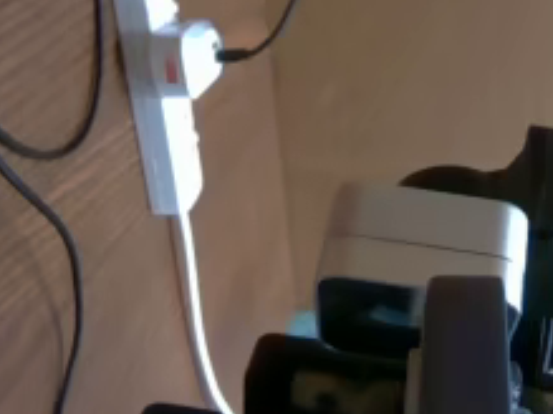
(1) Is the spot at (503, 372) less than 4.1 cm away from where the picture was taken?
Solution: nope
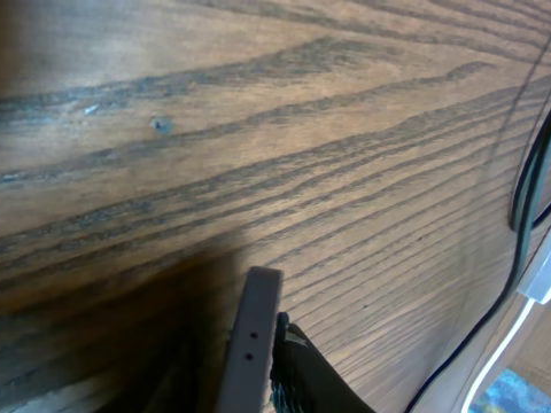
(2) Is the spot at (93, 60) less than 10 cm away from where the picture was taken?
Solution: yep
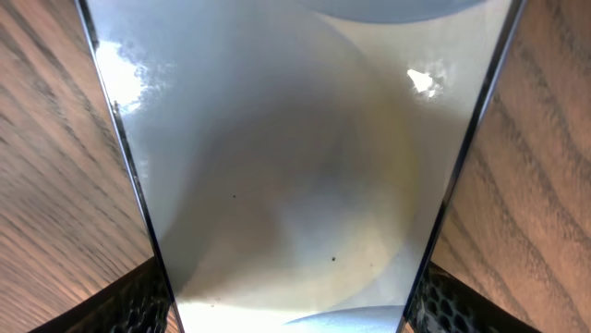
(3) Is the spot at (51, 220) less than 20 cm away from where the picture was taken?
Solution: yep
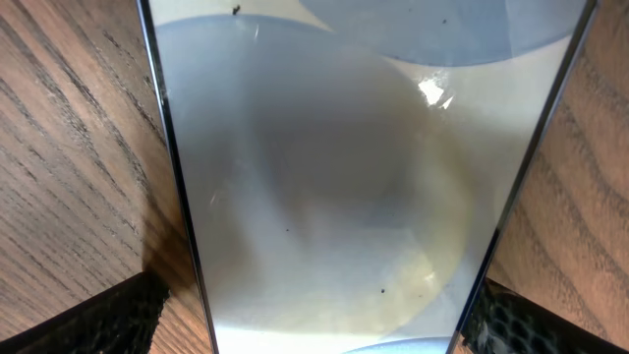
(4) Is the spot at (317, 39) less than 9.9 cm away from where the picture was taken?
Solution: yep
